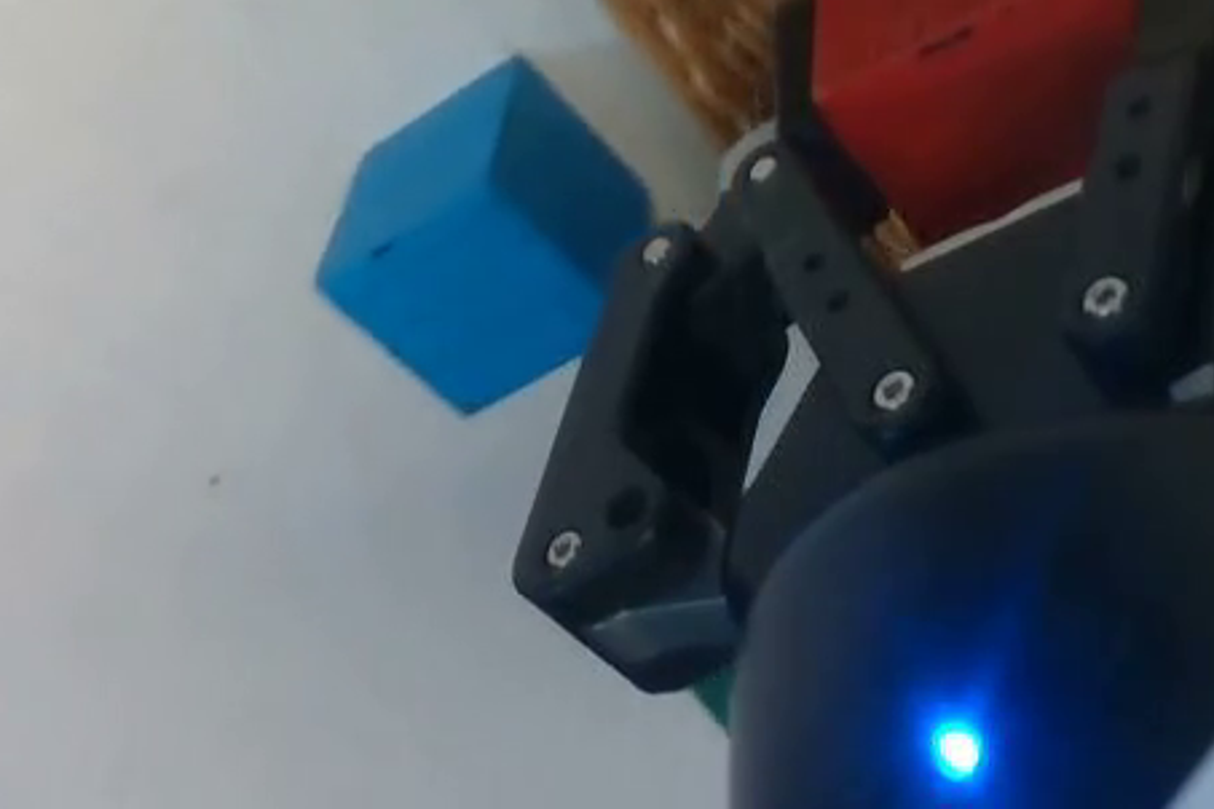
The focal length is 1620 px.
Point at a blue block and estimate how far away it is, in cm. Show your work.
Position in the image: (486, 221)
Edges: (384, 343), (594, 132)
Apparent size = sqrt((594 - 384)^2 + (343 - 132)^2) = 298 px
Actual size ≈ 6.7 cm
Depth = focal length * actual size / apparent size = 1620 * 6.7 / 298 = 36.4 cm
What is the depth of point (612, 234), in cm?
36.7
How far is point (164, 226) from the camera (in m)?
0.40
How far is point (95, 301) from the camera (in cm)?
41.7
